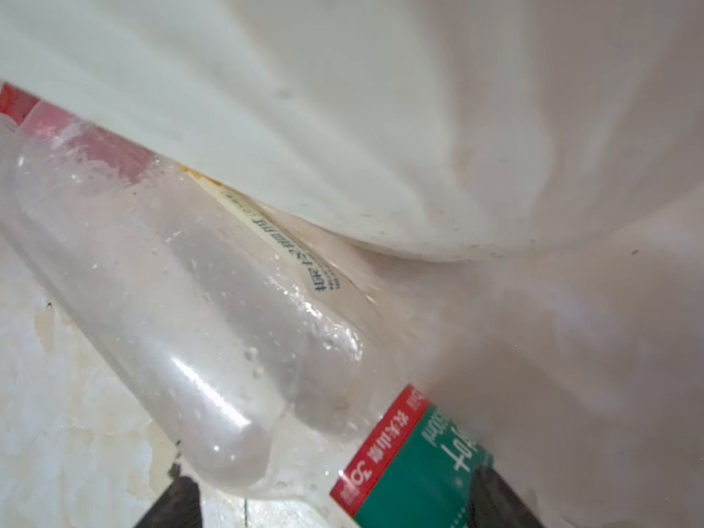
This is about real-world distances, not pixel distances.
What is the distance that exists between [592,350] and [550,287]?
20 mm

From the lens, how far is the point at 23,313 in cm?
24.1

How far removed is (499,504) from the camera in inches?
3.53

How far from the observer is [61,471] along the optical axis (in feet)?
0.678

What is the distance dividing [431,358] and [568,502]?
0.173ft

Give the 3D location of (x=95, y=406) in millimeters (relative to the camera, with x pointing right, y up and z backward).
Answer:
(-122, -63, -206)

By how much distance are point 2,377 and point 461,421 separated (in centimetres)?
24.7

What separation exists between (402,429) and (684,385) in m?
0.082

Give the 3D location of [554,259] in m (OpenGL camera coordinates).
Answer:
(0.064, 0.002, -0.142)

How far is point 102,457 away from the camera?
0.651 ft

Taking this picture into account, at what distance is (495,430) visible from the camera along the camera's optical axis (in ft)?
0.457

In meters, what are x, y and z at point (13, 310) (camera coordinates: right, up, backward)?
(-0.195, -0.025, -0.245)

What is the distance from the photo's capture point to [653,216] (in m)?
0.134

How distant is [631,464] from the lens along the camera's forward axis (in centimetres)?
12.5

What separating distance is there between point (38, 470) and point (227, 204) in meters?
0.182

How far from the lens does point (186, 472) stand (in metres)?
0.180

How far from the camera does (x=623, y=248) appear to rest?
5.32 inches
